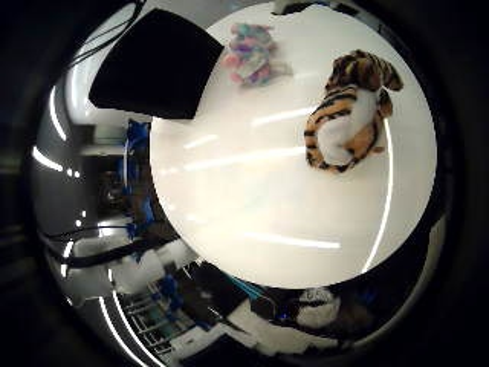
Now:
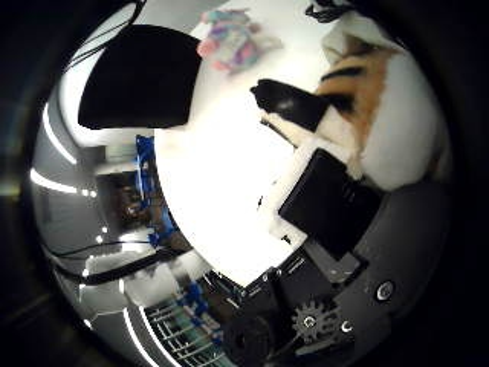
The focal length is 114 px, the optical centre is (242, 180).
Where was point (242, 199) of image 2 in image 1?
[237, 192]
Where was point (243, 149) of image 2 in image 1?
[244, 152]
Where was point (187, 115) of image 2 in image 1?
[194, 111]
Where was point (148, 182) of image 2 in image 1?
[133, 169]
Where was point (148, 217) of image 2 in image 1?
[127, 206]
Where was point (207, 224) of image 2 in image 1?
[199, 213]
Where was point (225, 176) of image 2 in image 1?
[224, 172]
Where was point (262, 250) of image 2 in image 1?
[249, 235]
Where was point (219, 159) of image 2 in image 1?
[221, 157]
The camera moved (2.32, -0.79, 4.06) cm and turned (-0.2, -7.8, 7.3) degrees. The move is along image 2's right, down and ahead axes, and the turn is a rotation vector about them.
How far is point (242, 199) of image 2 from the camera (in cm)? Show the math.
In image 1: (237, 192)
Lens distortion: small
Corrected for the turn = (237, 192) rotated by (0.2, 7.8, -7.3) degrees = (254, 191)
Disparity in x = 254 − 242 = 12 px
Pixels from centre = 254 − 242 = 12 px
Depth = (focal length × move right − pixels from centre × move ahead) ÷ disparity = (114 × 2.32 − 12 × 4.06) ÷ 12 = (264.48 − 48.72) ÷ 12 = 215.76 ÷ 12 = 18.0 cm
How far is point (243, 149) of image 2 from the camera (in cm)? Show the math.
In image 1: (244, 152)
Lens distortion: small
Corrected for the turn = (244, 152) rotated by (0.2, 7.8, -7.3) degrees = (256, 150)
Disparity in x = 256 − 243 = 13 px
Pixels from centre = 256 − 242 = 14 px
Depth = (focal length × move right − pixels from centre × move ahead) ÷ disparity = (114 × 2.32 − 14 × 4.06) ÷ 13 = (264.48 − 56.84) ÷ 13 = 207.64 ÷ 13 = 16.0 cm
